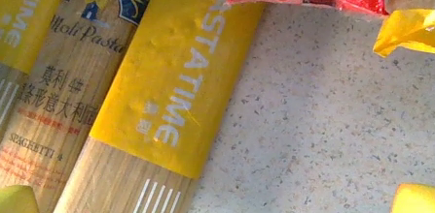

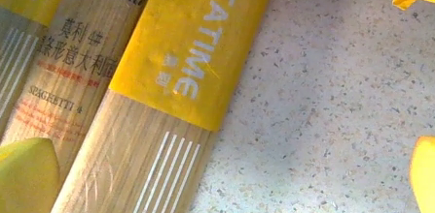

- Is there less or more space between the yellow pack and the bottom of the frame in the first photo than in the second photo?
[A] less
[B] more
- A
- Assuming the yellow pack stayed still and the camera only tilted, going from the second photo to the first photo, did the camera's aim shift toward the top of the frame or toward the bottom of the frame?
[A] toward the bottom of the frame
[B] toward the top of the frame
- B
